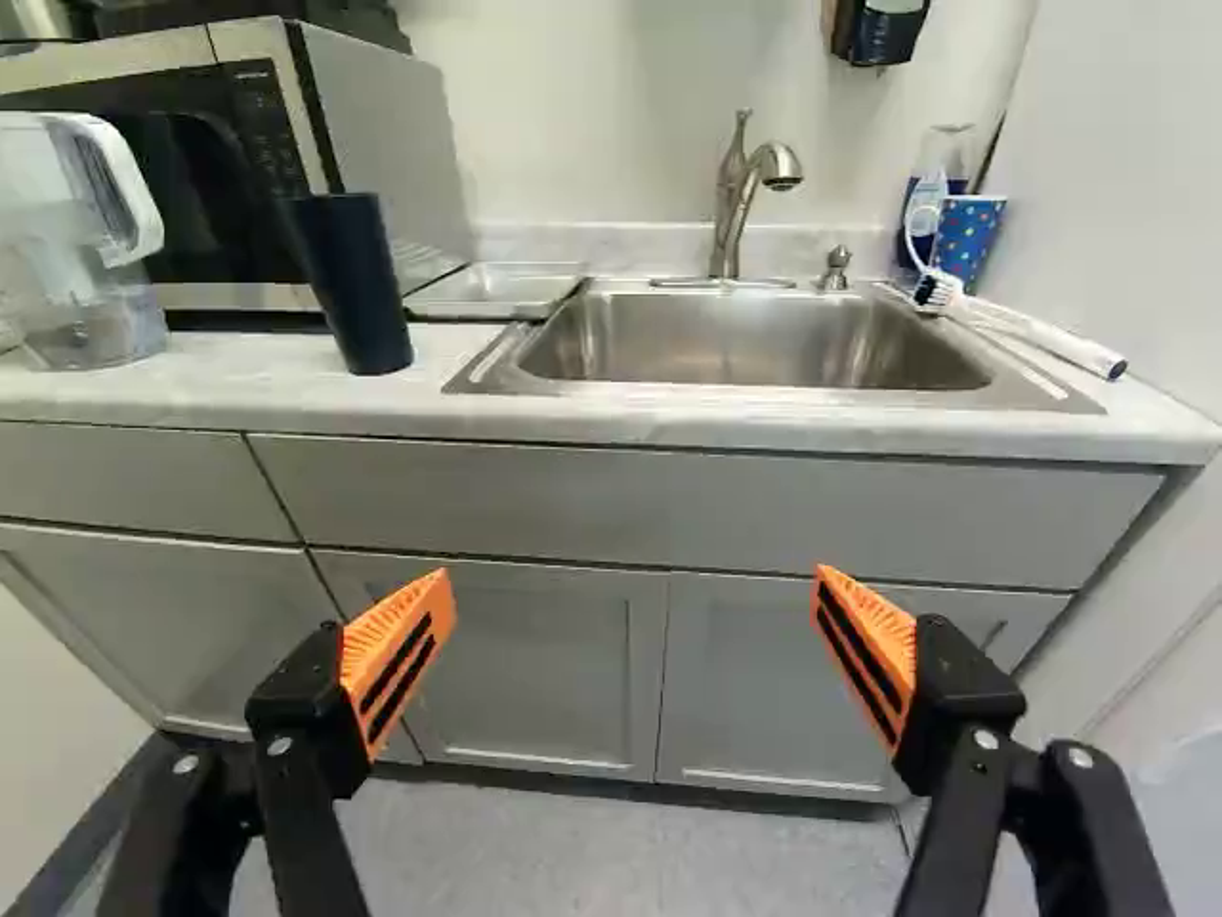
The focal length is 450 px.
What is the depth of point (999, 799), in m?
0.091
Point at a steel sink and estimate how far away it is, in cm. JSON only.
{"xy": [755, 344], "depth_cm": 82.1}
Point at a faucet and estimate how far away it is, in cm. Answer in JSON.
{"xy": [736, 201], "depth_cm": 70.9}
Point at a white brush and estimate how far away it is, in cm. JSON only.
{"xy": [1041, 339], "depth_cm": 53.4}
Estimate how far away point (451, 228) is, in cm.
78.6
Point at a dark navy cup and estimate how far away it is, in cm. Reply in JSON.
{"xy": [354, 285], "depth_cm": 44.1}
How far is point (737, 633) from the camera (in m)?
0.563
